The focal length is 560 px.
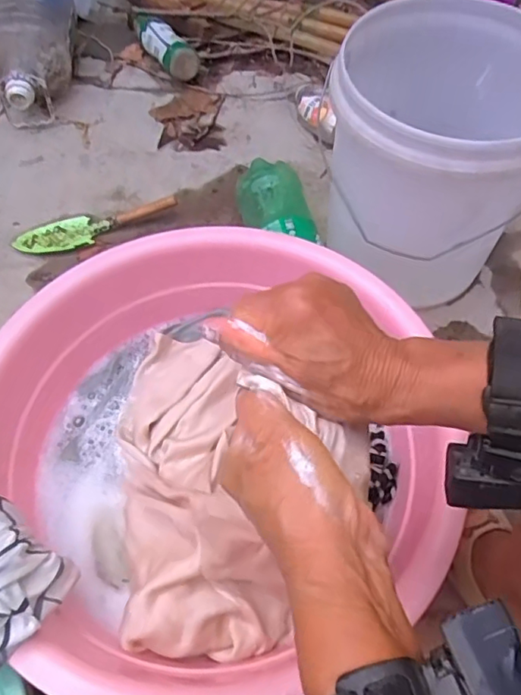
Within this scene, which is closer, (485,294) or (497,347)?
(497,347)

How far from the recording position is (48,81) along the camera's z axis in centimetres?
99.3

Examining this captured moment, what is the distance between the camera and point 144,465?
0.634 meters

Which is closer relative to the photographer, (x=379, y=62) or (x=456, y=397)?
(x=456, y=397)

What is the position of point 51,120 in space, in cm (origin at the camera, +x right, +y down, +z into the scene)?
(-38.4, -41.7, 102.0)

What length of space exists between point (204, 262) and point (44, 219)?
1.308ft

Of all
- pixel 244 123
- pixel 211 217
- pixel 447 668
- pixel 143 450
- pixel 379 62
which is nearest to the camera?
pixel 447 668

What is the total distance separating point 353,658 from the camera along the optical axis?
0.771 feet

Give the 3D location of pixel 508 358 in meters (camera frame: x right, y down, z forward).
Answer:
(0.131, 0.006, 0.294)

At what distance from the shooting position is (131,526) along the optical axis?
1.918ft

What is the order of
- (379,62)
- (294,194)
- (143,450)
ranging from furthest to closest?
(294,194), (379,62), (143,450)

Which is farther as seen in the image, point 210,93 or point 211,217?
point 210,93

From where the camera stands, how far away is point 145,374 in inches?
27.12

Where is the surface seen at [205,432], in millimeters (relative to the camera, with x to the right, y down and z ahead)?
(-61, 95, 638)

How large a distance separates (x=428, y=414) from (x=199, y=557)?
29.2cm

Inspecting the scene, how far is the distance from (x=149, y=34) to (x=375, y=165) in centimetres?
69.0

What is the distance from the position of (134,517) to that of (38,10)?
0.888 meters

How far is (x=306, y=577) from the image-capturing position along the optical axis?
0.255m

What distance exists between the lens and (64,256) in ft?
2.854

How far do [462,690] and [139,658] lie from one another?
352 mm

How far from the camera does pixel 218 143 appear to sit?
101.0cm

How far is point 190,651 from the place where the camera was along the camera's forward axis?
0.513 meters

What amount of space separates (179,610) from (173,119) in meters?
0.839
